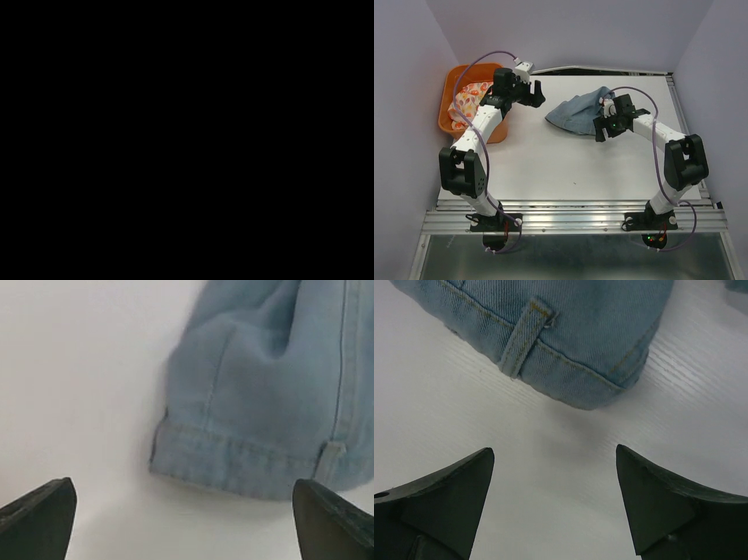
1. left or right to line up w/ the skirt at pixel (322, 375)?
right
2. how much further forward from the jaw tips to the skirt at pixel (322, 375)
151 mm
